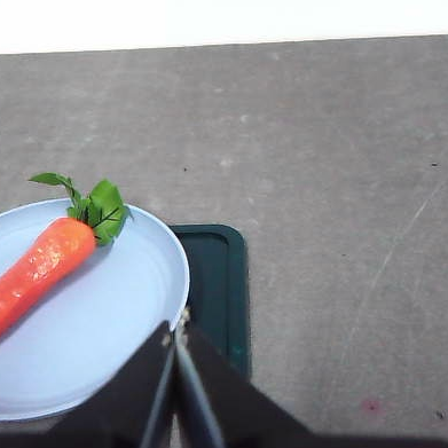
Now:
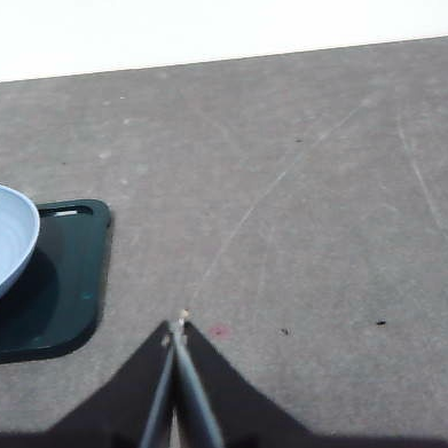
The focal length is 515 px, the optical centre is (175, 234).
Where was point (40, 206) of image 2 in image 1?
[174, 230]
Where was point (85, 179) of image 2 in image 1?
[210, 193]
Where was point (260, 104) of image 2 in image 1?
[387, 108]
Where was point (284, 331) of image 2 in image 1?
[439, 415]
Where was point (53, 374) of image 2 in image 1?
hidden
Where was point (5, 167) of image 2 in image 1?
[127, 169]
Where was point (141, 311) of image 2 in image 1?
[290, 369]
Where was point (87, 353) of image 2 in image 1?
hidden
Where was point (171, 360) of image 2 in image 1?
on the gripper
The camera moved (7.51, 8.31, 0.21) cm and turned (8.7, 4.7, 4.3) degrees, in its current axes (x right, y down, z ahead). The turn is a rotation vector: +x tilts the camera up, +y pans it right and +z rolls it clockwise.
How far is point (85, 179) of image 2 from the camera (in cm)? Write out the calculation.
Same point in image 1: (210, 193)
Lens distortion: small
Corrected for the turn = (210, 193) rotated by (-8.7, -4.7, -4.3) degrees = (167, 270)
Shift in y = 270 − 179 = 91 px
Pixels from centre = 270 − 234 = 36 px
Depth = (focal length × move down − pixels from centre × move ahead) ÷ shift = (515 × 8.31 − 36 × 0.21) ÷ 91 = (4279.65 − 7.56) ÷ 91 = 4272.09 ÷ 91 = 46.9 cm
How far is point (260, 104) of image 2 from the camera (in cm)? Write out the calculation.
Same point in image 1: (387, 108)
Lens distortion: small
Corrected for the turn = (387, 108) rotated by (-8.7, -4.7, -4.3) degrees = (328, 178)
Shift in y = 178 − 104 = 74 px
Pixels from centre = 178 − 234 = -56 px
Depth = (focal length × move down − pixels from centre × move ahead) ÷ shift = (515 × 8.31 − (-56) × 0.21) ÷ 74 = (4279.65 − (-11.76)) ÷ 74 = 4291.41 ÷ 74 = 58.0 cm
